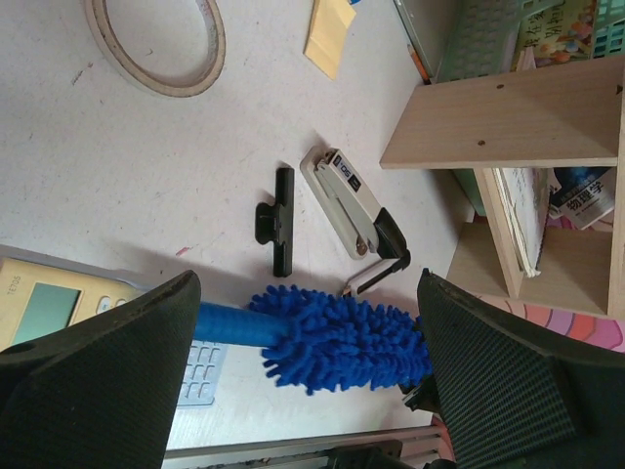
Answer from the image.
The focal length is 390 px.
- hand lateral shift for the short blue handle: 5.7 centimetres left.
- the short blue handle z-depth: 24.8 centimetres.
